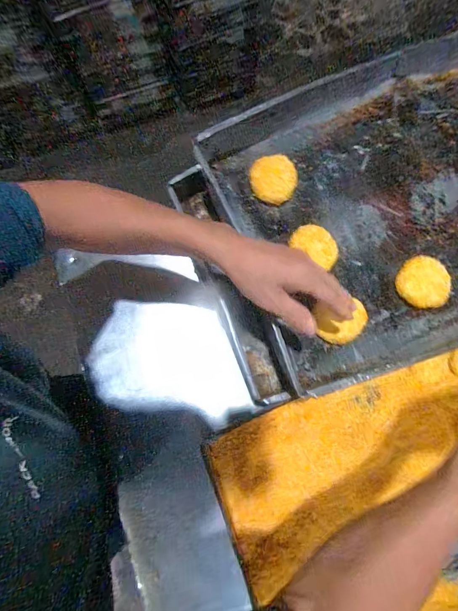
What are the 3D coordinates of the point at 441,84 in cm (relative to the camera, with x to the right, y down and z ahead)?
(32.4, -33.7, 47.8)

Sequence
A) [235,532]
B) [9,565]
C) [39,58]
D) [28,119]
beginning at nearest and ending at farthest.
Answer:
[39,58] < [28,119] < [9,565] < [235,532]

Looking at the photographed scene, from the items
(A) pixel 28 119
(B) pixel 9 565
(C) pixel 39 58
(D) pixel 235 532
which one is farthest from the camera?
(D) pixel 235 532

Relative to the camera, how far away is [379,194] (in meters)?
0.45

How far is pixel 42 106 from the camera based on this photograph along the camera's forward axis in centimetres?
31.0

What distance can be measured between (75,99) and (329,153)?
340mm

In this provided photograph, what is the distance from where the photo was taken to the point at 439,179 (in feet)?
1.48

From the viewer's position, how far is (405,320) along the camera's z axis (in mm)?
430

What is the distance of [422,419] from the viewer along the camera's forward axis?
20.42 inches

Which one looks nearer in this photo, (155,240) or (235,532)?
(155,240)

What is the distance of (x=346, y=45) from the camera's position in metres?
0.39

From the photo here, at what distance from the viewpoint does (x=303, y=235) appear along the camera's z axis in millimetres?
424

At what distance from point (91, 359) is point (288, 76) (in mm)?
510

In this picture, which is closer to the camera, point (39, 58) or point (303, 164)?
point (39, 58)

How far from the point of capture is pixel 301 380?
40.6cm

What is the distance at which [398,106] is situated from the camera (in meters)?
0.47

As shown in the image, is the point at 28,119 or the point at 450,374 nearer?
the point at 28,119

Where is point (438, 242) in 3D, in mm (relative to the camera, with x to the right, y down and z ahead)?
(296, -88, 444)

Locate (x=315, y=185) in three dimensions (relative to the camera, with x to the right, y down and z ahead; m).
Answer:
(0.127, -0.176, 0.459)

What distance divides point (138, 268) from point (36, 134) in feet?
0.89

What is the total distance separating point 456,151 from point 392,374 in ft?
1.17

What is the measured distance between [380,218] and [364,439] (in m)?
0.35

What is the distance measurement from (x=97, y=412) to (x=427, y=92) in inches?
28.43
